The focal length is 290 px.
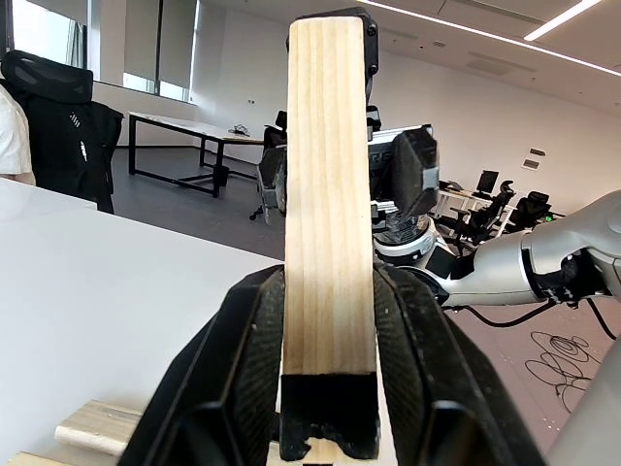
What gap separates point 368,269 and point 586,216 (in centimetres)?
27.6

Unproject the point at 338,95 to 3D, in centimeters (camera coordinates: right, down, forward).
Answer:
(0.7, -5.8, 11.0)

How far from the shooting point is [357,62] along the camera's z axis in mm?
114

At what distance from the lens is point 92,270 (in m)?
0.477

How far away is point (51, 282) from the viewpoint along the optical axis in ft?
1.410

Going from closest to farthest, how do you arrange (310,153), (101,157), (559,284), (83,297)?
(310,153), (559,284), (83,297), (101,157)

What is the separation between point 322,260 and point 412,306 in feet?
0.114

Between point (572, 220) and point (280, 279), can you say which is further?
point (572, 220)

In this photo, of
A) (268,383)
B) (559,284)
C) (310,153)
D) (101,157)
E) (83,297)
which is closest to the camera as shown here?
(268,383)

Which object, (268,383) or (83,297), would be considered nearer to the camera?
(268,383)

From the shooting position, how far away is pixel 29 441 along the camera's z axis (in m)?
0.246

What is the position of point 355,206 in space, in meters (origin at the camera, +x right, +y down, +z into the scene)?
(0.012, -0.015, 0.099)

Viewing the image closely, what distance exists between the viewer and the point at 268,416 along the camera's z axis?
0.239 feet

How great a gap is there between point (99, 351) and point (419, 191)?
400 mm

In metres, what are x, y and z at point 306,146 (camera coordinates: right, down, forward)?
(-0.005, -0.038, 0.107)

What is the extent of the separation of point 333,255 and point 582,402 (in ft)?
0.955

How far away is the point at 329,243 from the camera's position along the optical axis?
0.096 m

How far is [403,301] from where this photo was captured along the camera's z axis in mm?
71

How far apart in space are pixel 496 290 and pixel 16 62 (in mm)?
1526

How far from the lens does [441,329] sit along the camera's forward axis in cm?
6.1

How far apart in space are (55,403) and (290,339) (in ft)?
1.092

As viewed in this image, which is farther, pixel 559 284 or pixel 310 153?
pixel 559 284

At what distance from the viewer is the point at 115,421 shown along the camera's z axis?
11.06 inches
